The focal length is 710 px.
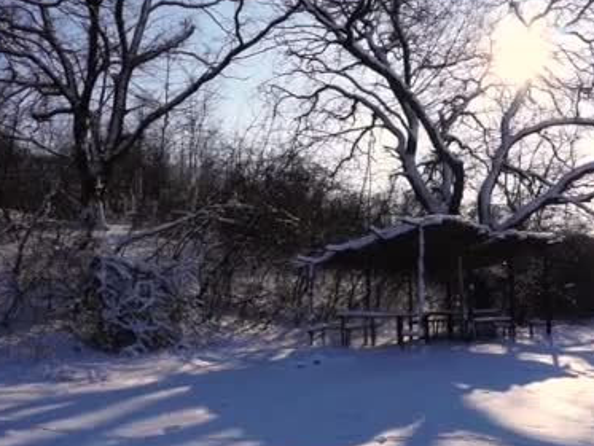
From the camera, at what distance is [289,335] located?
16671 millimetres

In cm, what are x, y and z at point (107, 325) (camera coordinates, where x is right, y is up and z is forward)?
(-335, -181, 1241)

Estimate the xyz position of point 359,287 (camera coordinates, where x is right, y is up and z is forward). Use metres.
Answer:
(1.97, -2.05, 22.49)

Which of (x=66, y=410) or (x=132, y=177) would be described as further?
(x=132, y=177)

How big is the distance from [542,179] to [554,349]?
10174 millimetres

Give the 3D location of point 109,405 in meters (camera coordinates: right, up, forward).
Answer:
(-2.03, -1.96, 7.57)

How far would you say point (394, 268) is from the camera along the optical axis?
57.8ft

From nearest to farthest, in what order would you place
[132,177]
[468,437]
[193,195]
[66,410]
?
[468,437] < [66,410] < [193,195] < [132,177]

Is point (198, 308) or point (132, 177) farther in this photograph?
point (132, 177)

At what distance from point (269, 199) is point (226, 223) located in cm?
243

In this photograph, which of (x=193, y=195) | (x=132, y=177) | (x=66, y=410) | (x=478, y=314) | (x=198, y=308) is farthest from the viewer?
(x=132, y=177)

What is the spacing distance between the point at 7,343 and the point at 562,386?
8.53 meters

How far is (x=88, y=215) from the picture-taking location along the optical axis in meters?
14.2

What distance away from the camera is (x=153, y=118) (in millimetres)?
17364

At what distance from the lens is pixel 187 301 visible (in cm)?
1371

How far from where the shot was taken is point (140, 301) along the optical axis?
1277cm

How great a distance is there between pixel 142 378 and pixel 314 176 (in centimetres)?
1359

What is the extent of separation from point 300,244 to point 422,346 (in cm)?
654

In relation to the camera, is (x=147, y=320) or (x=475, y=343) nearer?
(x=147, y=320)

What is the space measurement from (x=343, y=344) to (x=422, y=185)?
25.1ft

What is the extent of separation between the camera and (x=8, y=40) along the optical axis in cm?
1463

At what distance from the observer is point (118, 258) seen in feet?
42.8

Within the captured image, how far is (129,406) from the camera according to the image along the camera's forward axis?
7.50 metres
